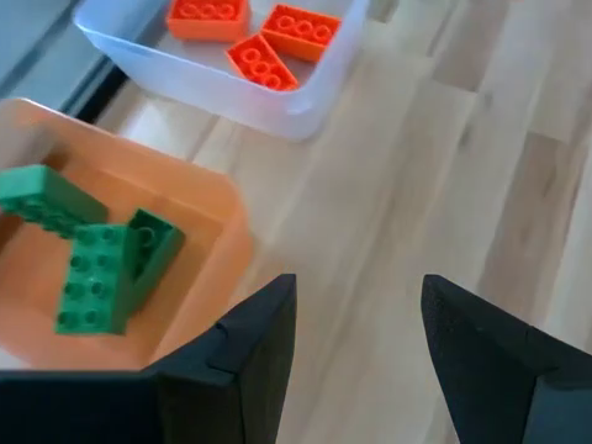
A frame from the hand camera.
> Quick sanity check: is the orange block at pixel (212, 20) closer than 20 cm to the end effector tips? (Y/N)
N
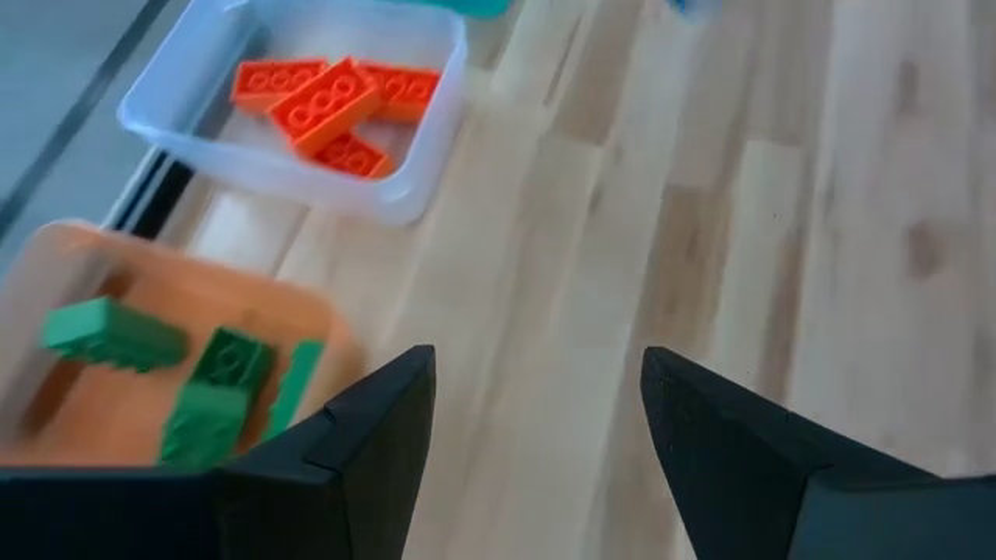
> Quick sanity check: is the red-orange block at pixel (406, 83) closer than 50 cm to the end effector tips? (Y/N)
Y
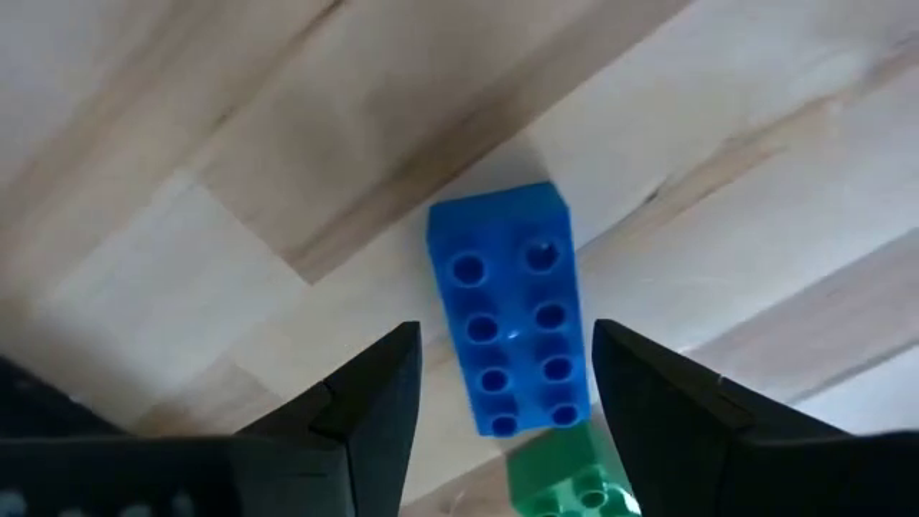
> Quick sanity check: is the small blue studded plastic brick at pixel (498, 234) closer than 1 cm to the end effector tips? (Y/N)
N
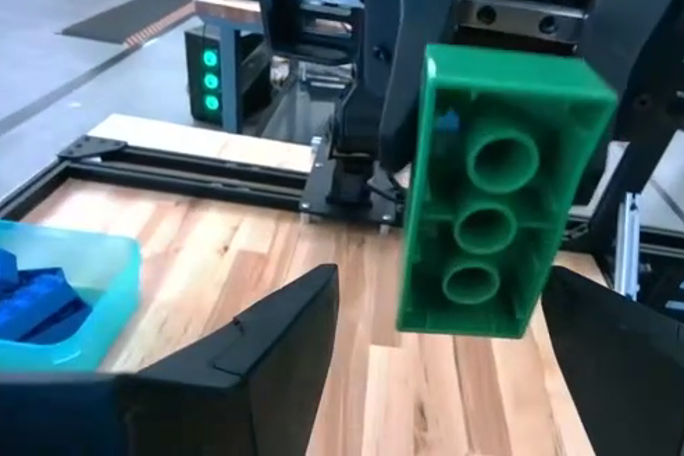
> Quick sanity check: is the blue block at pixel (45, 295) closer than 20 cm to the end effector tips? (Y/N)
N
